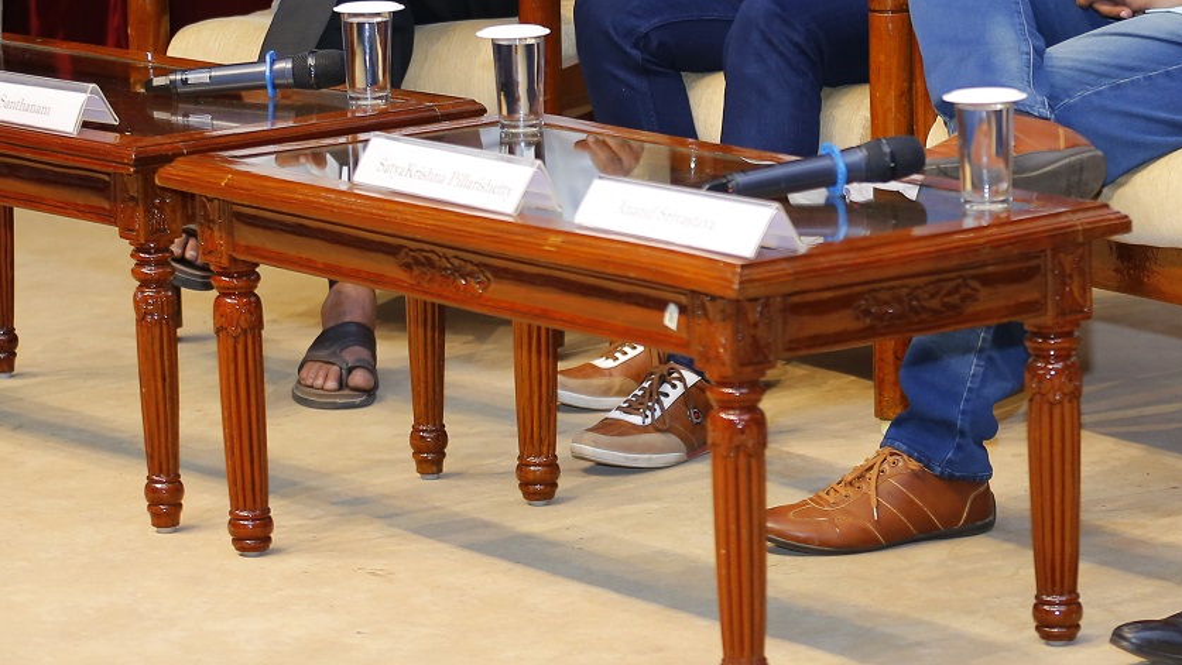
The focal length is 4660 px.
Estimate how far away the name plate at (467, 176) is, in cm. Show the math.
Edge pixels: (356, 168), (558, 204)
Real size parallel to the image plane ≈ 20.1 cm
Size in the image = √((558 − 356)² + (204 − 168)²) = 205 px
Distance = focal length × real size ÷ size in the image = 4660 × 20.1 ÷ 205 = 456.9 cm
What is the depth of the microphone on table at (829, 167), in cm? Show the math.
Edge pixels: (704, 186), (924, 155)
Real size parallel to the image plane ≈ 21.8 cm
Size in the image = √((924 − 704)² + (186 − 155)²) = 222 px
Distance = focal length × real size ÷ size in the image = 4660 × 21.8 ÷ 222 = 457.6 cm
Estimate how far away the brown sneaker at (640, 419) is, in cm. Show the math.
Edge pixels: (594, 463), (699, 373)
Real size parallel to the image plane ≈ 16.9 cm
Size in the image = √((699 − 594)² + (463 − 373)²) = 138 px
Distance = focal length × real size ÷ size in the image = 4660 × 16.9 ÷ 138 = 570.7 cm
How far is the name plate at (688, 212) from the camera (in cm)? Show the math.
Edge pixels: (574, 213), (803, 249)
Real size parallel to the image plane ≈ 20.8 cm
Size in the image = √((803 − 574)² + (249 − 213)²) = 232 px
Distance = focal length × real size ÷ size in the image = 4660 × 20.8 ÷ 232 = 417.8 cm
